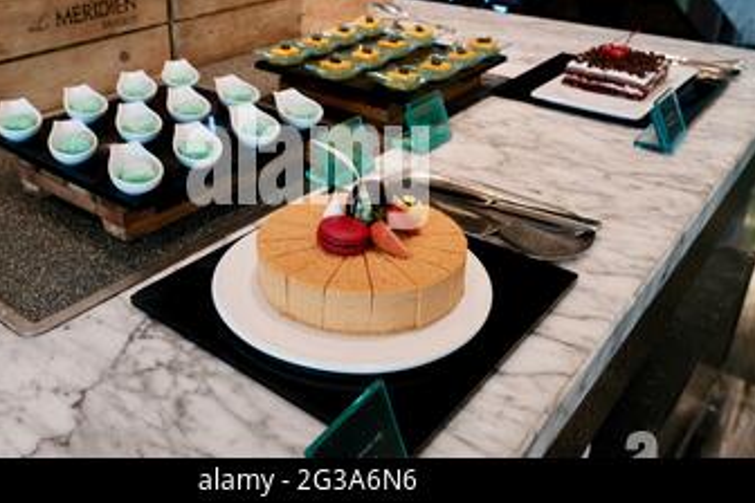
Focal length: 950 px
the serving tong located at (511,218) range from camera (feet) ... 4
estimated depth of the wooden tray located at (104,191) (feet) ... 4
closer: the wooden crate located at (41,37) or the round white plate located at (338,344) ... round white plate
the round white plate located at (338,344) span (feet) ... 1
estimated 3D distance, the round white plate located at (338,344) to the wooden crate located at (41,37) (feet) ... 3
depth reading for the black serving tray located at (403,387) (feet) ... 3
